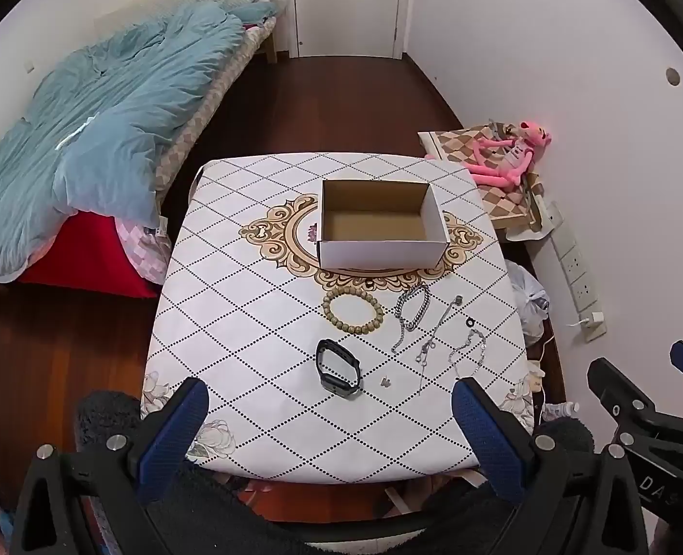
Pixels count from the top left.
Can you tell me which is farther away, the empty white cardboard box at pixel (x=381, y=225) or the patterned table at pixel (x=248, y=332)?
The empty white cardboard box is farther.
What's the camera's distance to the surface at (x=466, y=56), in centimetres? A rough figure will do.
111 centimeters, roughly.
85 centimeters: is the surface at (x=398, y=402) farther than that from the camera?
no
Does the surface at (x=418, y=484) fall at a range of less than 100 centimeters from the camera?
yes
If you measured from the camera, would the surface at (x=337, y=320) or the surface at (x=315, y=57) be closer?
Pretty sure it's the surface at (x=337, y=320).
